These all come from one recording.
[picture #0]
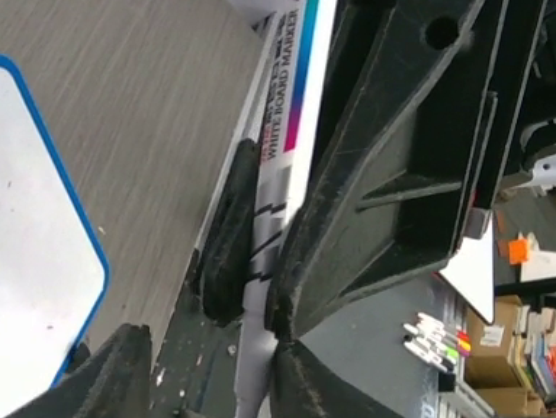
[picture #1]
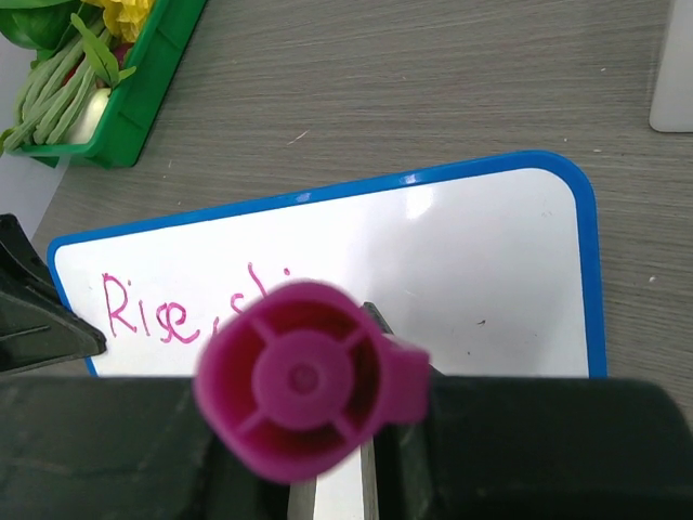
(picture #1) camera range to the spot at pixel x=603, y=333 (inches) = 5.8
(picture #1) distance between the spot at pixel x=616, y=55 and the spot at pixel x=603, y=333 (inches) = 9.3
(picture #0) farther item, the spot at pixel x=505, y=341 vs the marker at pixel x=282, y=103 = spot at pixel x=505, y=341
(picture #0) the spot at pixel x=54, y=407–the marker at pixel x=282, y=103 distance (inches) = 2.8
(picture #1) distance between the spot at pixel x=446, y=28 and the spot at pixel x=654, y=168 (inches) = 8.3
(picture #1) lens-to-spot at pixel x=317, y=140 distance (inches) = 15.7
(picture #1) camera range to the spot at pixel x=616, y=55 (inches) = 11.3
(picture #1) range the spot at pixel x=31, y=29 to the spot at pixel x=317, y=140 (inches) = 15.4
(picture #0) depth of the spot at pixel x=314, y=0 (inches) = 4.5
